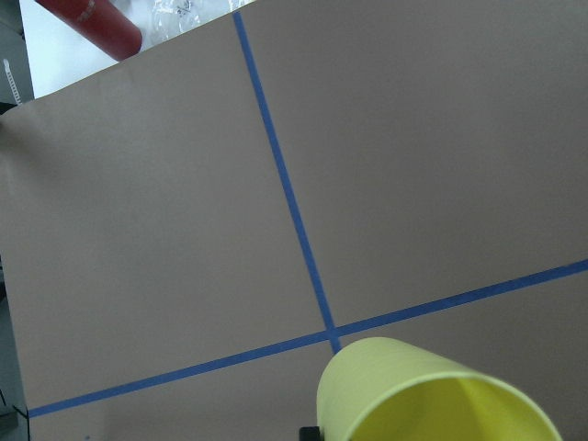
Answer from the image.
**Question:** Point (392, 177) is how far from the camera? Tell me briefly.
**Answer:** Roughly 44.6 cm from the viewpoint.

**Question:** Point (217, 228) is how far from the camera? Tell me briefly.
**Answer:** Roughly 48.8 cm from the viewpoint.

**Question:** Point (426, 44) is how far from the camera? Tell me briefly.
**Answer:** Roughly 45.3 cm from the viewpoint.

